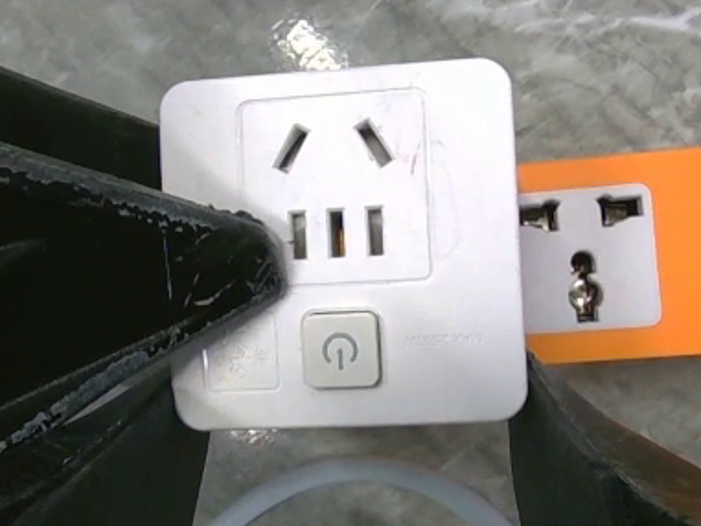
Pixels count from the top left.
Say which is nearer to the lens: the spot at pixel (348, 83) or the spot at pixel (103, 445).
(1) the spot at pixel (103, 445) (2) the spot at pixel (348, 83)
Answer: 1
Depth estimate for the spot at pixel (385, 78), please.
(1) 4.8 centimeters (2) 7.5 centimeters (3) 11.7 centimeters (4) 18.3 centimeters
Answer: 3
Report the depth value at the spot at pixel (668, 98).
(1) 12.4 centimeters (2) 19.8 centimeters (3) 7.8 centimeters (4) 31.6 centimeters
Answer: 2
What's the distance from my viewpoint to the spot at pixel (488, 376)?
(1) 6.1 centimeters (2) 11.3 centimeters (3) 21.1 centimeters (4) 39.3 centimeters
Answer: 2
How far off is the spot at pixel (157, 335) from whoever took this picture?
(1) 10.9 centimeters (2) 7.2 centimeters (3) 4.8 centimeters (4) 16.4 centimeters
Answer: 1
